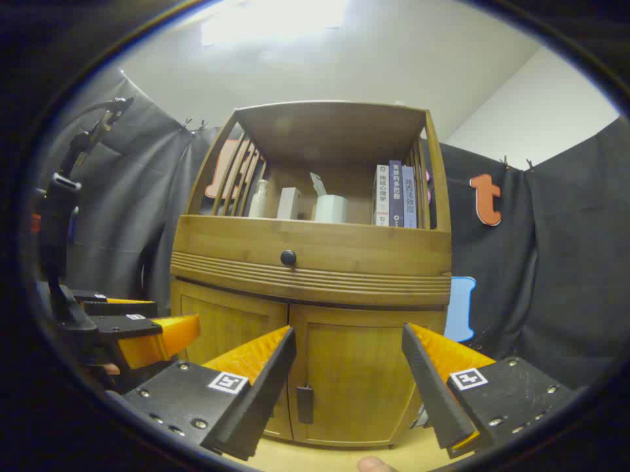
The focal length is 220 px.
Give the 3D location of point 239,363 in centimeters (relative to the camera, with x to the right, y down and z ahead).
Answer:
(-4.4, 7.5, 8.9)

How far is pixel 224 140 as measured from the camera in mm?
523

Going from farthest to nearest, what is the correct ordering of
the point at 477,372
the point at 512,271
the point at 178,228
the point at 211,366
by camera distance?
the point at 512,271, the point at 178,228, the point at 211,366, the point at 477,372

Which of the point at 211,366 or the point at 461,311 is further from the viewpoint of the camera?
the point at 461,311

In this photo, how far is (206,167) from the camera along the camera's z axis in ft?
1.525

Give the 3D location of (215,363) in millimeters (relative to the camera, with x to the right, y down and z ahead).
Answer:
(-57, 75, 85)

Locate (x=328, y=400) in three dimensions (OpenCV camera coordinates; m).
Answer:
(0.008, 0.324, 0.263)

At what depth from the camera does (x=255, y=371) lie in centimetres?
8.2

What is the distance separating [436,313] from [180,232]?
1.635 feet

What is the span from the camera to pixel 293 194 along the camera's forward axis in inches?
24.33

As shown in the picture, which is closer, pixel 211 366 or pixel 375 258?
pixel 211 366

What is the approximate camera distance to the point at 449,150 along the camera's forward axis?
0.942 meters

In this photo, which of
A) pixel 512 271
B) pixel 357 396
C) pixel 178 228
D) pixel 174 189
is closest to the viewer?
pixel 357 396

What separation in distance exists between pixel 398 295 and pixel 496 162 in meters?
1.299

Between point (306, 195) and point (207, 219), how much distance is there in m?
0.423

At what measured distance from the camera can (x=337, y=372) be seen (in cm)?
27.5

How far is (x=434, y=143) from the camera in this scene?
0.430 m

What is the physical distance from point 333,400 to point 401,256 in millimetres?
313

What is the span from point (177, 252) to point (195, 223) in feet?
0.248

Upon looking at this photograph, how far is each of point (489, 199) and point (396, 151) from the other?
0.633 metres

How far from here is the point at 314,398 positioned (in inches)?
10.50

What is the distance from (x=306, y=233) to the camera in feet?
1.060

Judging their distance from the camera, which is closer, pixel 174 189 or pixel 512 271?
pixel 512 271
